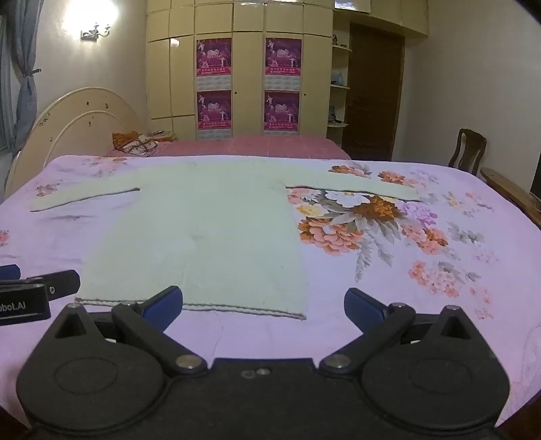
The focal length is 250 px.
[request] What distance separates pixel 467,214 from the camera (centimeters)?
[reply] 54.1cm
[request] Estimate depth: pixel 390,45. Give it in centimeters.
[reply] 240.6cm
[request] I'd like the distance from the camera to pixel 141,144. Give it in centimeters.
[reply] 187.7cm
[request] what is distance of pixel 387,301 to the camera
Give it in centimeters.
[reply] 32.8cm
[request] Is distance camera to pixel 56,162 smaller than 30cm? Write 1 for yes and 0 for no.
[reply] 0
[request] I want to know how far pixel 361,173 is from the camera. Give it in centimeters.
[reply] 74.5cm
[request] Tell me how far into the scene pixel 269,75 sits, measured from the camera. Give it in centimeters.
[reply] 234.3cm
